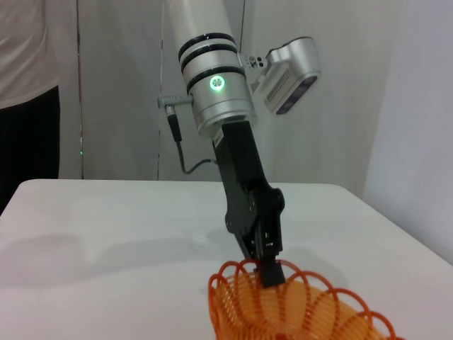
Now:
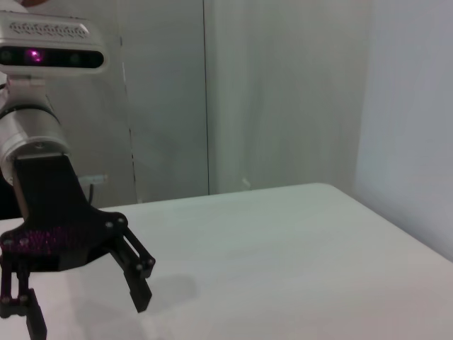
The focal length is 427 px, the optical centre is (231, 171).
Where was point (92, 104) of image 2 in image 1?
[128, 98]
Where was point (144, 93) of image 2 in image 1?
[177, 93]
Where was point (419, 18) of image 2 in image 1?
[434, 41]
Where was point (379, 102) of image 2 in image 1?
[393, 114]
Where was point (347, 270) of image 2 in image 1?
[344, 251]
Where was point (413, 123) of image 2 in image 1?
[420, 134]
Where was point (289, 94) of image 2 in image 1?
[312, 104]
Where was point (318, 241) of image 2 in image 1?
[323, 227]
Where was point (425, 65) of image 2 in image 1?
[436, 83]
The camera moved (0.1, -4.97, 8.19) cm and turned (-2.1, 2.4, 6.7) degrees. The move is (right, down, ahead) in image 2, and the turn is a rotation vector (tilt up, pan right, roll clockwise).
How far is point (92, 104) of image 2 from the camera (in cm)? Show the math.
Match in image 1: (128, 98)
Lens distortion: small
Corrected for the turn = (128, 98) rotated by (2.1, -2.4, -6.7) degrees = (99, 95)
Shift in y = 95 - 104 = -9 px, too small to triangulate
Estimated depth ≈ 167.3 cm
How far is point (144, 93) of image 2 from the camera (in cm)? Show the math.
Match in image 1: (177, 93)
Lens distortion: small
Corrected for the turn = (177, 93) rotated by (2.1, -2.4, -6.7) degrees = (149, 84)
Shift in y = 84 - 93 = -9 px, too small to triangulate
Estimated depth ≈ 175.4 cm
